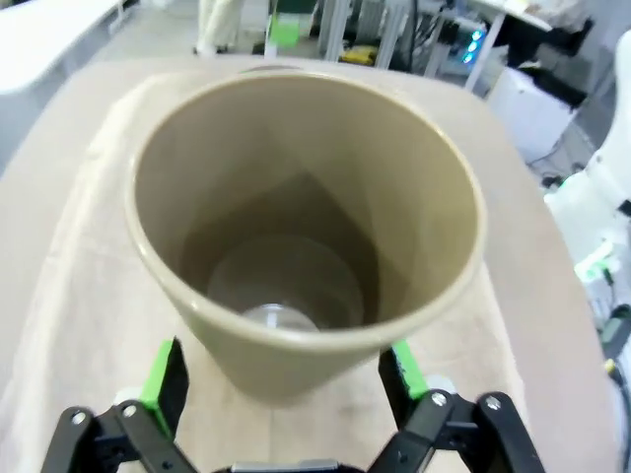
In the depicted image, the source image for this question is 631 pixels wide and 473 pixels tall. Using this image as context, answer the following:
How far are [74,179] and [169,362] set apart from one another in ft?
0.83

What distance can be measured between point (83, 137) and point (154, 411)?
32.7cm

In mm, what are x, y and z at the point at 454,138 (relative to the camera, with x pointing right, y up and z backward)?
(172, 124, -385)

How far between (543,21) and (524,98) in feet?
2.15

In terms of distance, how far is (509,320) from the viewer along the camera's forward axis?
25.8 centimetres

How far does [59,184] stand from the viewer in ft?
0.89

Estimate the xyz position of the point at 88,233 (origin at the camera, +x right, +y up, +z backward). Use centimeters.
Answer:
(-17.4, 0.9, -24.7)

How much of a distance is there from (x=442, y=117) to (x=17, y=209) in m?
0.48

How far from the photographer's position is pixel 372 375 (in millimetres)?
218

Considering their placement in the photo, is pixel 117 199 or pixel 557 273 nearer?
pixel 117 199

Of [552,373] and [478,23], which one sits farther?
[478,23]

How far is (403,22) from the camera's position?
1532mm

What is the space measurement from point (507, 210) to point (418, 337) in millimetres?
188

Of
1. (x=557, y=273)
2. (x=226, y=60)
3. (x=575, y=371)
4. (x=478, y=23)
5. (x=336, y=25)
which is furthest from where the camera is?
(x=478, y=23)

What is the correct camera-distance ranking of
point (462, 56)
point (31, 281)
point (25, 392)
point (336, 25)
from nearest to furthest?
point (25, 392) < point (31, 281) < point (336, 25) < point (462, 56)

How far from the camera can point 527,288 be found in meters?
0.28

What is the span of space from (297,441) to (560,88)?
211.4 cm

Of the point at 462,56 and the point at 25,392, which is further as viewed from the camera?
the point at 462,56

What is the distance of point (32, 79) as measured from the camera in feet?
1.35

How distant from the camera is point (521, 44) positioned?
1.67 meters

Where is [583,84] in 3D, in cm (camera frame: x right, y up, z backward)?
(254.6, 148.0, -236.0)

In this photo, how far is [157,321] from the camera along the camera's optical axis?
0.22 meters

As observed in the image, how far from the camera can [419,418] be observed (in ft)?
0.28
